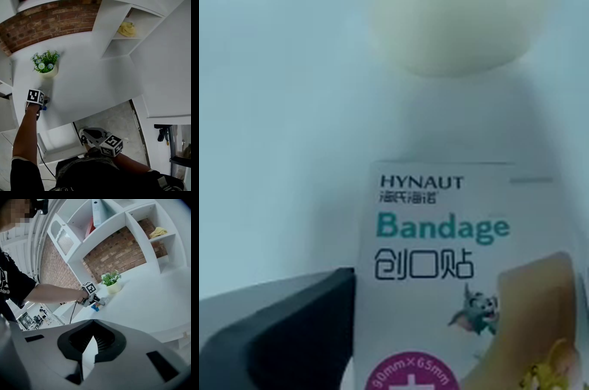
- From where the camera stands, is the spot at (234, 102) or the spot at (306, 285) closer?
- the spot at (306, 285)
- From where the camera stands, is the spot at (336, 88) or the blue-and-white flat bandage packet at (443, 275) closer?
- the blue-and-white flat bandage packet at (443, 275)
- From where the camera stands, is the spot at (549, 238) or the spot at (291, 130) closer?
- the spot at (549, 238)
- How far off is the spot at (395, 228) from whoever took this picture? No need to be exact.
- 107 mm
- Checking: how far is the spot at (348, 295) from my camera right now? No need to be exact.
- 99 mm
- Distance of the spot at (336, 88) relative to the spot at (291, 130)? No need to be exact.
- 36 mm
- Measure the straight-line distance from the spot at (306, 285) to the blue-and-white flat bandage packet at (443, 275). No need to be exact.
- 48 mm
